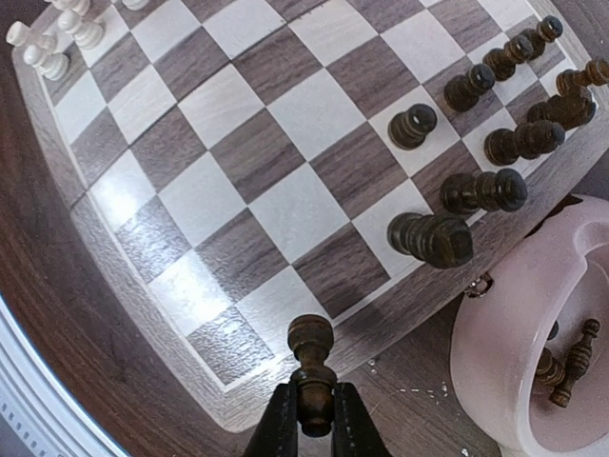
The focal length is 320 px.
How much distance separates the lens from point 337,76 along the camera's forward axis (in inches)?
5.03

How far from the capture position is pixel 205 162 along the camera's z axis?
0.132m

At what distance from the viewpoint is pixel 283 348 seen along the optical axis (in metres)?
0.135

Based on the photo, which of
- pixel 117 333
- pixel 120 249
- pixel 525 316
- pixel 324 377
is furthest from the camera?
pixel 117 333

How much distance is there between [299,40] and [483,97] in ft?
0.288

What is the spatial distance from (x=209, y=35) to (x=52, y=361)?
23.7 cm

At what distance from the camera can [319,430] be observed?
0.261 feet

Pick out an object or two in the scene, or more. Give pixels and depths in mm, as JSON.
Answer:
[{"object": "bowl", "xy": [514, 314], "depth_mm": 118}, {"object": "dark pawn", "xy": [312, 367], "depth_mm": 92}]

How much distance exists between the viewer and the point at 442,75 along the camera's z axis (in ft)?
0.413

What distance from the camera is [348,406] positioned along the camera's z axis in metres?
0.076

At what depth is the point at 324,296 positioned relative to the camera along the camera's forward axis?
13.3 centimetres

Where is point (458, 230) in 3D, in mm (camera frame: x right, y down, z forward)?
(38, 1, 77)

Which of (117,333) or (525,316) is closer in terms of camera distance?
(525,316)

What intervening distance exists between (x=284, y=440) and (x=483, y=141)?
137 mm

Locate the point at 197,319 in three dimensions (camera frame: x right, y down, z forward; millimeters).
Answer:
(-50, 42, 136)

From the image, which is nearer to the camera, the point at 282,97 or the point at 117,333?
the point at 282,97

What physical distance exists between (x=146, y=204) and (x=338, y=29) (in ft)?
0.383

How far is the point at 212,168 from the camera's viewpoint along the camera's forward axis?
13.2cm
